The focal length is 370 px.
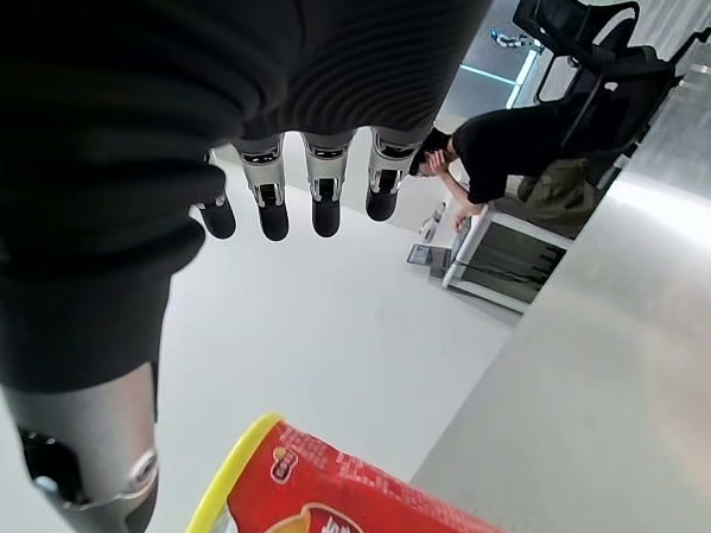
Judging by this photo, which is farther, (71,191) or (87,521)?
(87,521)

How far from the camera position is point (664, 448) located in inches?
7.52

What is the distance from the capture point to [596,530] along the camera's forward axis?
172 mm

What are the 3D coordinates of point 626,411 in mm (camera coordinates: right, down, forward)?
(147, 79, 212)

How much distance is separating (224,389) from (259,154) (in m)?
0.730

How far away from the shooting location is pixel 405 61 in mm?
71

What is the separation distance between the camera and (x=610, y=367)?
9.23 inches

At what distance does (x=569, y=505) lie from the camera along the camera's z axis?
18.5 centimetres

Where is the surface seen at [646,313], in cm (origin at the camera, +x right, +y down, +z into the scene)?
(18.6, 3.1, 25.4)

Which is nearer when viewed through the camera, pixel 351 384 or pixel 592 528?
pixel 592 528

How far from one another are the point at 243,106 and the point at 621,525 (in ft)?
0.743

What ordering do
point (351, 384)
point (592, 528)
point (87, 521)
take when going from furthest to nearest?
point (351, 384) → point (592, 528) → point (87, 521)

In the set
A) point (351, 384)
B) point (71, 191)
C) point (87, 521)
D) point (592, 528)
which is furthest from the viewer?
point (351, 384)

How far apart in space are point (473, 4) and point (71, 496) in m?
0.106

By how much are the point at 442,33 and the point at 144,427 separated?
87 millimetres

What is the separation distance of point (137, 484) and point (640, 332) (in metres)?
0.281

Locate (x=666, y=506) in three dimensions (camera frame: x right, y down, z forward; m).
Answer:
(0.139, 0.108, 0.171)

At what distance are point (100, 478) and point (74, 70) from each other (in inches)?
2.49

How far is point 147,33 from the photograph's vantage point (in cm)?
4.3

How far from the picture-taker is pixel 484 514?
19.5 cm

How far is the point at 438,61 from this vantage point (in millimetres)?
71

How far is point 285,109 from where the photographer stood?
3.22 inches
